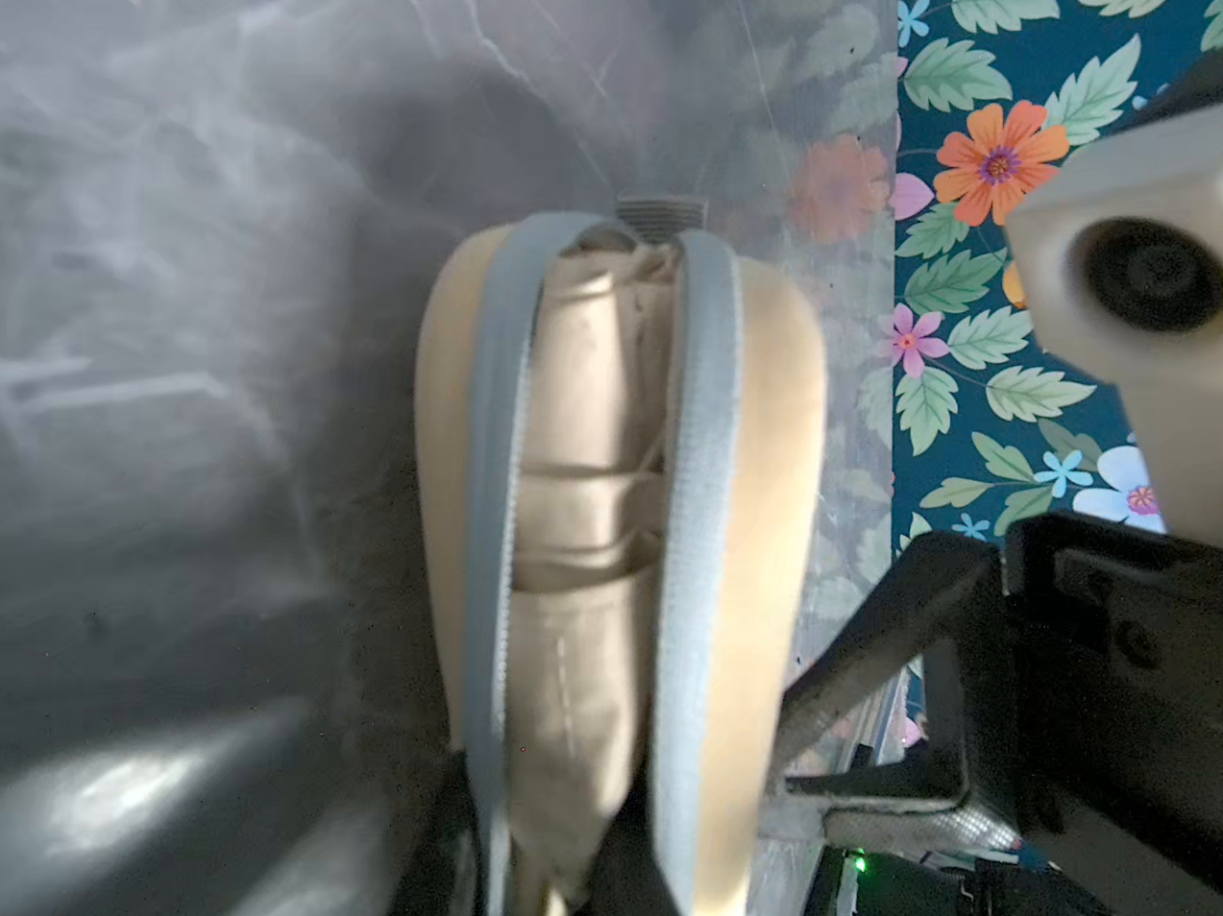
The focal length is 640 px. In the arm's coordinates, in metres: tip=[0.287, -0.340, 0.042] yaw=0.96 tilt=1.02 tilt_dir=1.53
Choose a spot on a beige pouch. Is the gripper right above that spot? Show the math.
Beige pouch: pixel (581, 484)
Where the gripper would land: (411, 738)
Offset right in the image ≈ -0.015 m, ignoring height (the point only appears right of the landing spot because of the viewpoint)
Offset up in the image ≈ 0.044 m
Image right, in the arm's axes = (cos(yaw), sin(yaw)) = (cos(0.96), sin(0.96)) = (0.574, 0.819)
Image up, in the arm's axes = (-sin(yaw), cos(yaw)) = (-0.819, 0.574)
Move = offset right × image right + offset up × image up = -0.015 × (0.574, 0.819) + 0.044 × (-0.819, 0.574) = (-0.045, 0.013) m
New position = tip + move = (0.287, -0.340) + (-0.045, 0.013) = (0.242, -0.327) m
Length of the move = √((-0.045)² + 0.013²) = 0.047 m
Lined up (within 0.02 m)? 0.047 ≥ 0.02, so no
